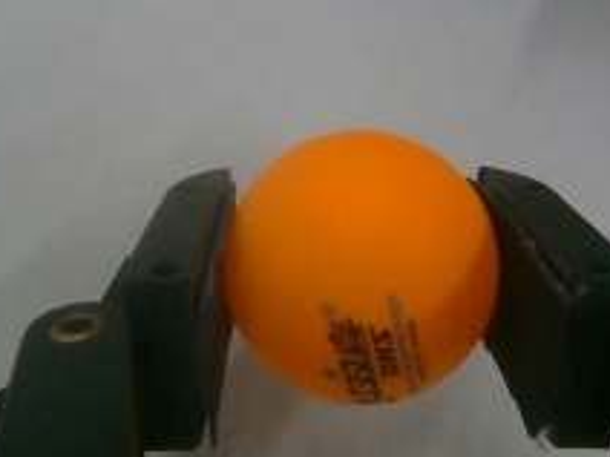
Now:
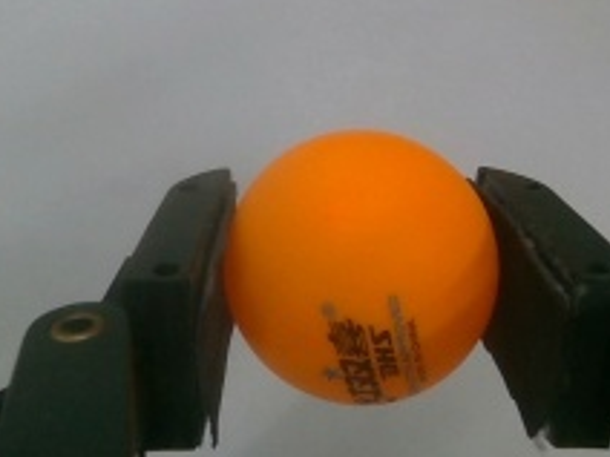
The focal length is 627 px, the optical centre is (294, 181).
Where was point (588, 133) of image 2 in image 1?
[181, 67]
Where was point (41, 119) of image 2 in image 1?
out of view
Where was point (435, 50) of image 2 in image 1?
out of view
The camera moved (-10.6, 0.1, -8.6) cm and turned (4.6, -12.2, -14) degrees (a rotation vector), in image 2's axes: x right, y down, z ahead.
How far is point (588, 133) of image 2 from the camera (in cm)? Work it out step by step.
In image 1: (181, 67)
Lens distortion: small
Without the rotation = (181, 67) rotated by (-4.6, 12.2, 14) degrees = (339, 112)
Disparity in x = 339 − 588 = -249 px
Pixels from centre = 339 − 294 = 45 px
Depth = (focal length × move right − pixels from centre × move ahead) / disparity = (627 × (-10.6) − 45 × (-8.6)) / (-249) = (-6646.2 − (-387)) / (-249) = -6259.2 / (-249) = 25.1 cm
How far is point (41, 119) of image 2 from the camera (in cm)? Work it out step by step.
In image 1: out of view, so can't triangulate
Depth by eye ≈ 21.2 cm
